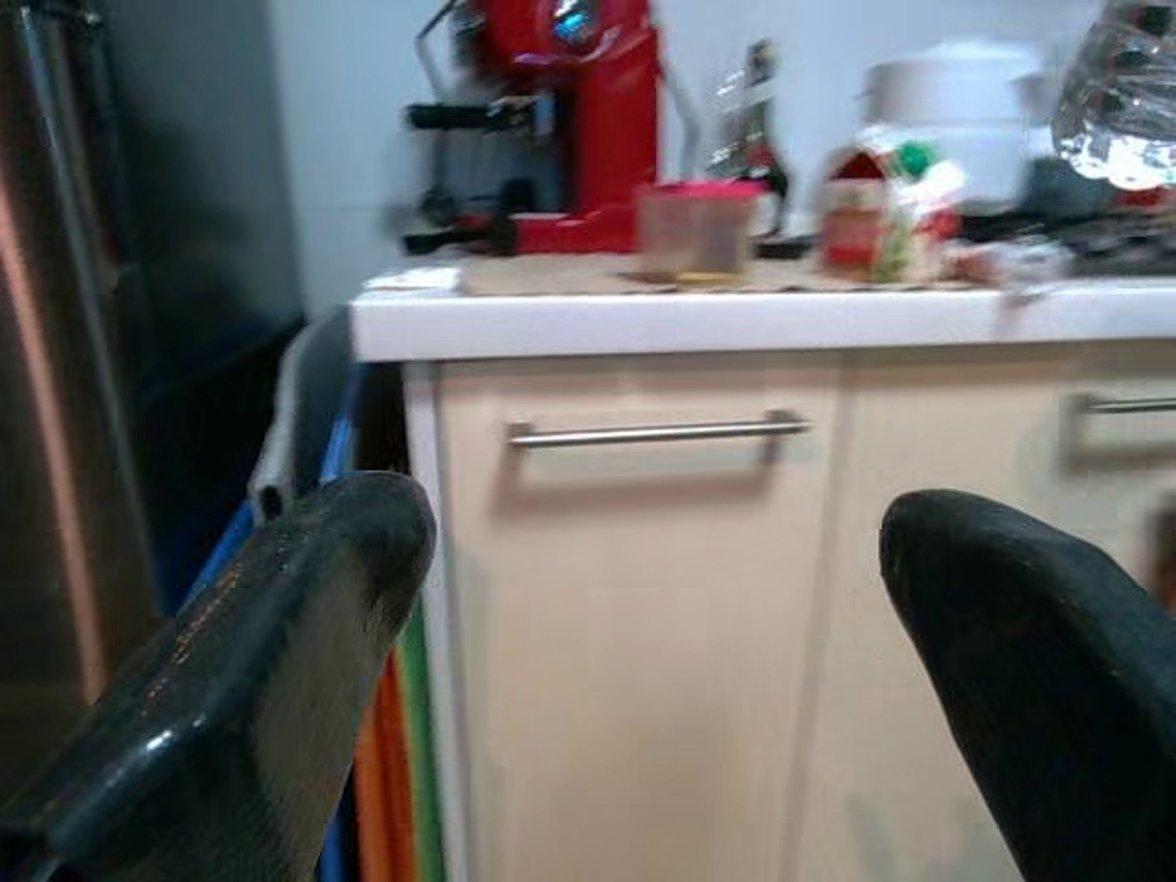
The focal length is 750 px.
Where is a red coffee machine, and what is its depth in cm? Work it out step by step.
Pixel: (574, 65)
Opposite edges: (414, 126), (656, 126)
Apparent span = 656 - 414 = 242 px
Real span ~ 26.7 cm
Distance = focal length * real span / apparent span = 750 * 26.7 / 242 = 82.7 cm
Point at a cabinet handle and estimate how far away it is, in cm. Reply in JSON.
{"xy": [778, 423], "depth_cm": 51.1}
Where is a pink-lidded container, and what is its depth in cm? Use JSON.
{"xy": [691, 221], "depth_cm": 48.8}
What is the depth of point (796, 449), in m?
0.537
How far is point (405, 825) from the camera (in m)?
0.557
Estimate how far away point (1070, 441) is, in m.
0.570
